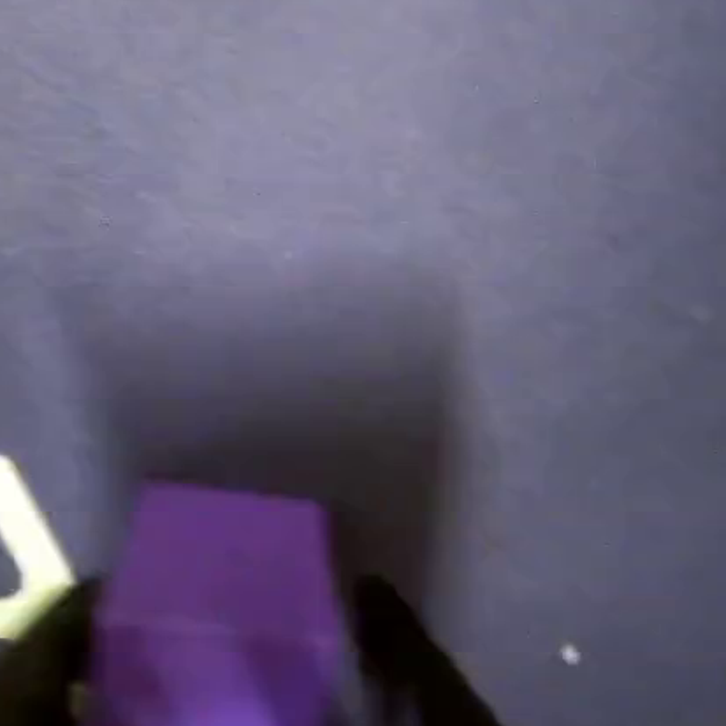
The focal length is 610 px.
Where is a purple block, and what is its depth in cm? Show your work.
Pixel: (220, 628)
Edge pixels: (99, 621), (343, 640)
Size in pixels = sqrt((343 - 99)^2 + (640 - 621)^2) = 245 px
Actual size: about 2.3 cm
Distance = focal length * actual size / size in pixels = 610 * 2.3 / 245 = 5.7 cm
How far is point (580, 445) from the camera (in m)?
0.079
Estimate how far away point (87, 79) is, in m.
0.063
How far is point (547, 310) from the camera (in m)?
0.072
